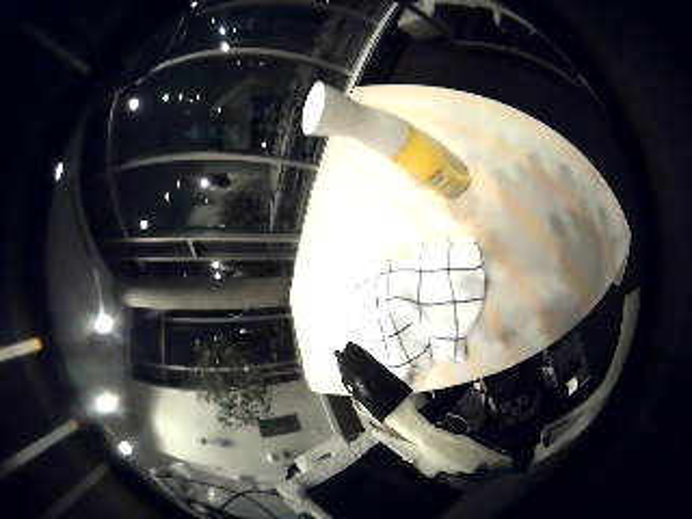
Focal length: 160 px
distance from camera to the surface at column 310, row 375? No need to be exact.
Approximately 105 centimetres.
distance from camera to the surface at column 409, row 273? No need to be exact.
Approximately 27 centimetres.
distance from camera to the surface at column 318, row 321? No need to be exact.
Approximately 86 centimetres.
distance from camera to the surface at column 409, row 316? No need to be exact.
Approximately 23 centimetres.
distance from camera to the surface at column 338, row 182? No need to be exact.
Approximately 67 centimetres.
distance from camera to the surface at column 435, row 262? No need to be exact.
Approximately 24 centimetres.
